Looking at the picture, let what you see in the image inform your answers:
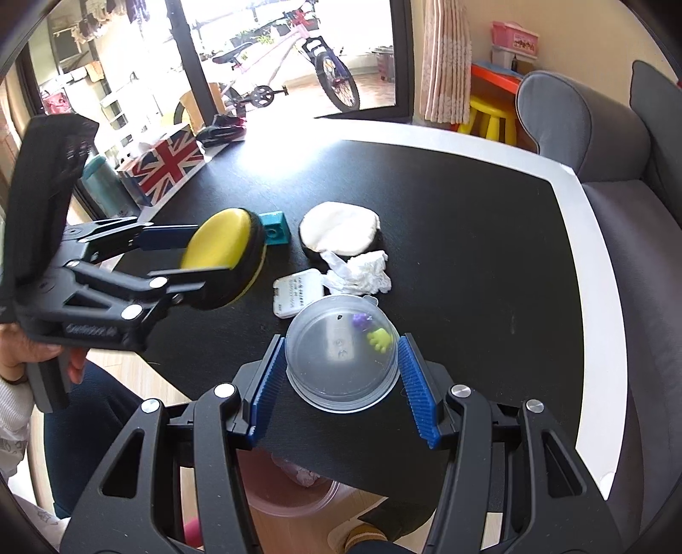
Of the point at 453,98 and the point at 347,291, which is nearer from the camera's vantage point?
the point at 347,291

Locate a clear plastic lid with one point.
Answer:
[341, 354]

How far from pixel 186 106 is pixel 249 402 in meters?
1.77

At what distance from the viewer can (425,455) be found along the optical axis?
151mm

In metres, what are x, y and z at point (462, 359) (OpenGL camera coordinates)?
(0.099, -0.067, -0.189)

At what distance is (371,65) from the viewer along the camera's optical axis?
2.02 metres

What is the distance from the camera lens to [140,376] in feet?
2.31

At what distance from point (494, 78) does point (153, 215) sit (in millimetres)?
1266

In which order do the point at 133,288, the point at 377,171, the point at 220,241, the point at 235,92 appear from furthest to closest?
1. the point at 235,92
2. the point at 377,171
3. the point at 220,241
4. the point at 133,288

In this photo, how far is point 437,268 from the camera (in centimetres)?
24.2

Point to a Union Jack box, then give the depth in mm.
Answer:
(169, 164), 403 mm

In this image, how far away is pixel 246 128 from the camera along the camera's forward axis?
53.8 centimetres

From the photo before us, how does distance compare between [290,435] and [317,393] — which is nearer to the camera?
[317,393]

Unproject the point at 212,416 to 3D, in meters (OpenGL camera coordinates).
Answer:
(-0.037, -0.040, -0.061)

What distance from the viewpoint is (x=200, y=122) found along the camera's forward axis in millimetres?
1164

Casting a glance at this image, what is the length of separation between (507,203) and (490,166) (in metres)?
0.09

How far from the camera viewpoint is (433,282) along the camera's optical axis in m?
0.23

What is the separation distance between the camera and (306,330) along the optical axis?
118mm

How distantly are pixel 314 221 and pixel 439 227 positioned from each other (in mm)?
137
